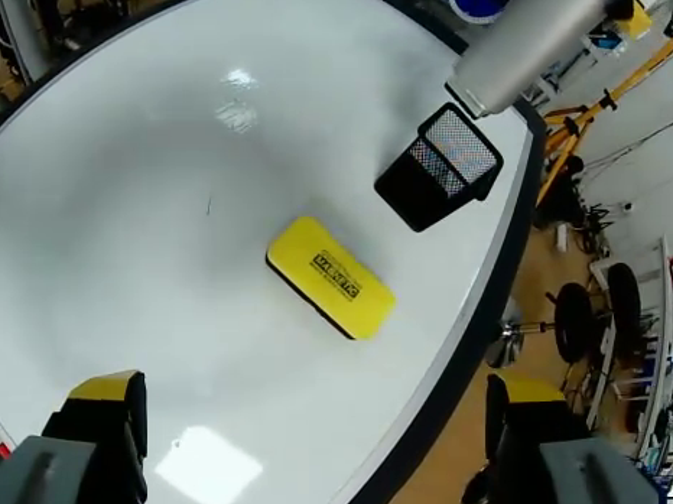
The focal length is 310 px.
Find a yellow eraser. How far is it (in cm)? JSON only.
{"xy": [348, 296], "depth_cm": 24.2}
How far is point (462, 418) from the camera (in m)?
1.08
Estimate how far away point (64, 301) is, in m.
0.20
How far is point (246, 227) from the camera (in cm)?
26.3
